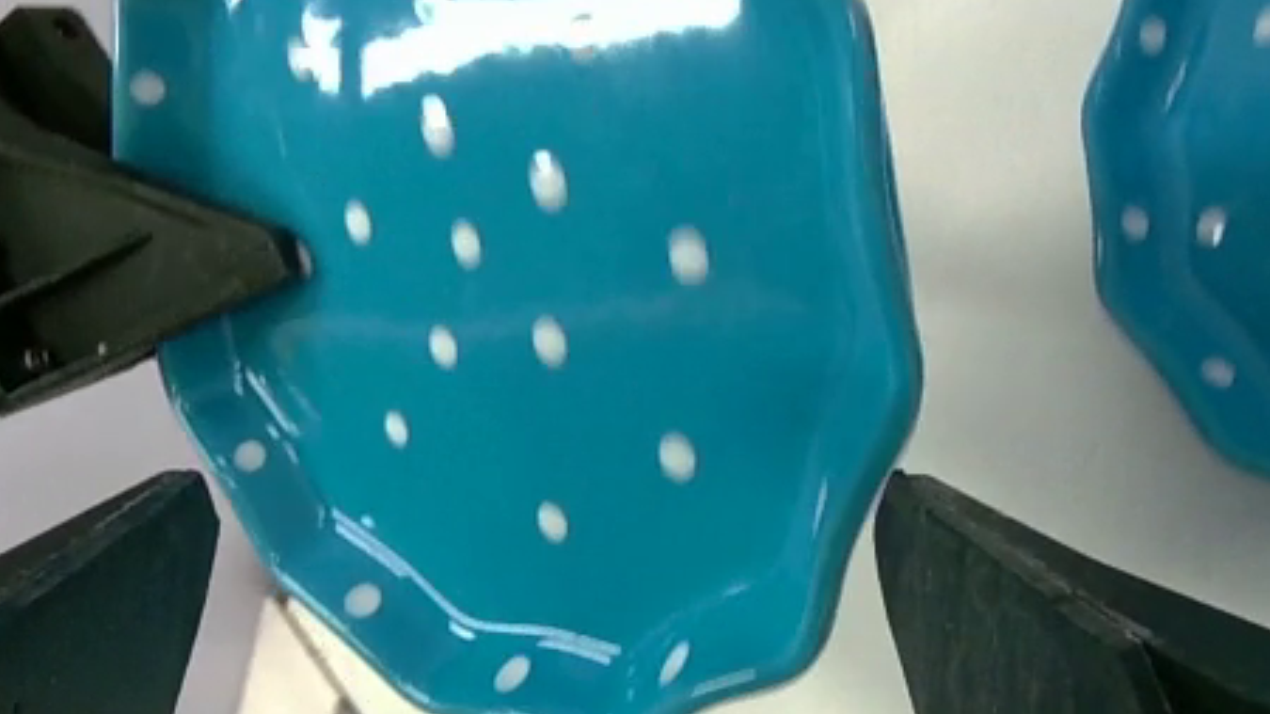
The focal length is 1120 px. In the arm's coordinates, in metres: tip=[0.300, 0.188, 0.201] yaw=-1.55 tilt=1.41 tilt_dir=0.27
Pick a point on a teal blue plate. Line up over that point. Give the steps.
Teal blue plate: at (469, 18)
Going straight down, the gripper lands at: (784, 535)
Gap right in the image ≈ -0.012 m
Gap up in the image ≈ 0.085 m
Image right, in the arm's axes = (cos(yaw), sin(yaw)) = (cos(-1.55), sin(-1.55)) = (0.021, -1.000)
Image up, in the arm's axes = (-sin(yaw), cos(yaw)) = (1.000, 0.021)
Move = gap right × image right + gap up × image up = -0.012 × (0.021, -1.000) + 0.085 × (1.000, 0.021) = (0.085, 0.014) m
Target = tip + move = (0.300, 0.188) + (0.085, 0.014) = (0.385, 0.202) m
Length of the move = √(0.085² + 0.014²) = 0.086 m
Lined up before the move (within 0.02 m)? 0.086 ≥ 0.02, so no
